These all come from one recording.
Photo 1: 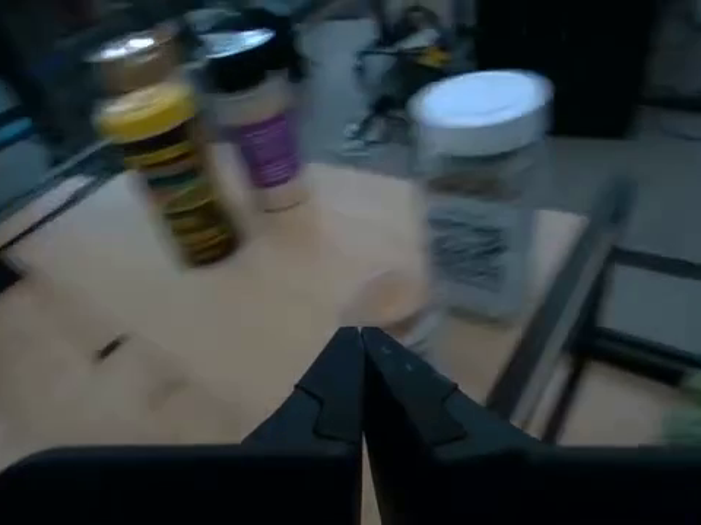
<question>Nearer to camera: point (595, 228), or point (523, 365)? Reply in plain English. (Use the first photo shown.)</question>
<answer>The nearer one is point (523, 365).</answer>
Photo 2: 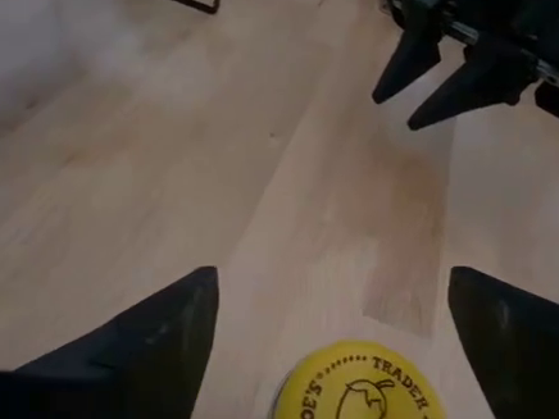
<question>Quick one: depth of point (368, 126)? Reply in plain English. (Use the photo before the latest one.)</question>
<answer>2404 millimeters, roughly.</answer>
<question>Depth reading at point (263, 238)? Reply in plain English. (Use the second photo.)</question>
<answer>It's about 268 millimeters away.</answer>
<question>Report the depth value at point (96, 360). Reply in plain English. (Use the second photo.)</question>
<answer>Approximately 61 millimeters.</answer>
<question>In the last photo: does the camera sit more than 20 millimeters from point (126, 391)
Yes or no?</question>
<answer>yes</answer>
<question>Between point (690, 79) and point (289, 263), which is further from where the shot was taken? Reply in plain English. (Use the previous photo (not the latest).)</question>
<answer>Looks like point (690, 79).</answer>
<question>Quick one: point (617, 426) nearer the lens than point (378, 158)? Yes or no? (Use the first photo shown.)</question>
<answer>yes</answer>
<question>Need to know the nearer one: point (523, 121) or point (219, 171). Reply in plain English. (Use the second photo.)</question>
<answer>Point (219, 171), it seems.</answer>
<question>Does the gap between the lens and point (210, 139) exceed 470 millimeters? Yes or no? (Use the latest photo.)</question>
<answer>no</answer>
